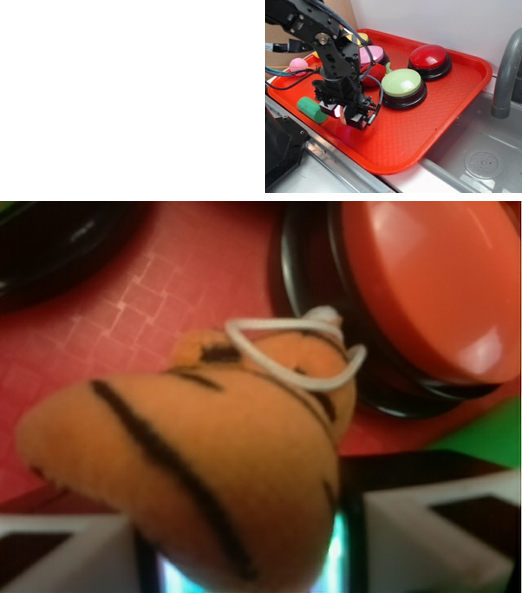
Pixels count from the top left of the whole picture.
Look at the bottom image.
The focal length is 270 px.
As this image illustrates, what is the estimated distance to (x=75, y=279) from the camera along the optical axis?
0.06 m

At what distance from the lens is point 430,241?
2.11 inches

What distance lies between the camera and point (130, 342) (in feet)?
0.23

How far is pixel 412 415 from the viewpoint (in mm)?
78

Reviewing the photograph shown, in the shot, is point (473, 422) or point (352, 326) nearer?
point (352, 326)

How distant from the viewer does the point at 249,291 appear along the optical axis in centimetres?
7.8

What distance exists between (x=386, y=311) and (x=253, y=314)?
0.04m

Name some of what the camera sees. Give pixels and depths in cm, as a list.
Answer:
- orange button (432,290): 5.3 cm

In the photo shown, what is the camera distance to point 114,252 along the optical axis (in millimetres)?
68

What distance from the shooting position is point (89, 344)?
0.07 meters

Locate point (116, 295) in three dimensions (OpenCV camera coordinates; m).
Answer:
(-0.034, -0.028, 0.069)

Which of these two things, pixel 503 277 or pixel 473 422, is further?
pixel 473 422

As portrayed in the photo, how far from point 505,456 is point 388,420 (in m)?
0.03

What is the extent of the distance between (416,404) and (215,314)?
0.06m

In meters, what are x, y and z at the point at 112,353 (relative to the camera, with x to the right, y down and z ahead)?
(-0.035, -0.012, 0.068)

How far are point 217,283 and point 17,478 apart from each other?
7.2cm

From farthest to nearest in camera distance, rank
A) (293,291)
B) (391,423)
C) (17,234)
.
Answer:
(391,423)
(293,291)
(17,234)

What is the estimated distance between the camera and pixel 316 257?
0.06 m
